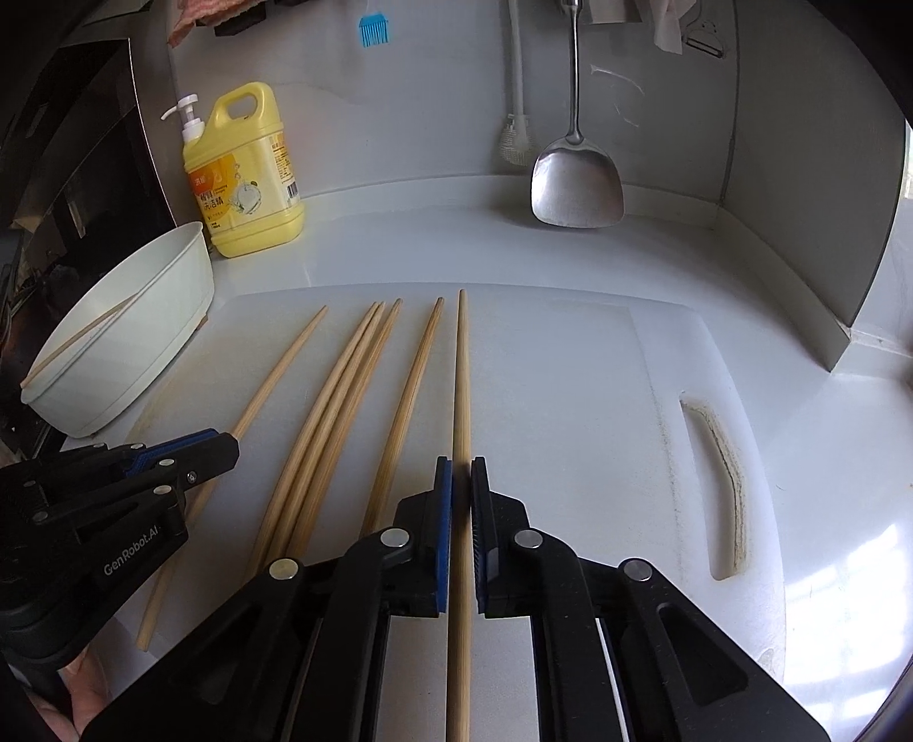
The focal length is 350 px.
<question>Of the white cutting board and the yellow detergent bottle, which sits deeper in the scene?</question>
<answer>The yellow detergent bottle.</answer>
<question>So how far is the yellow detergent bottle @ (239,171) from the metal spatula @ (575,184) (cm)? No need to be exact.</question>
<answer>36 centimetres.</answer>
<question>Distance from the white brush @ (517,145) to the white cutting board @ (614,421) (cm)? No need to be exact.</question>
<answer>33 centimetres.</answer>
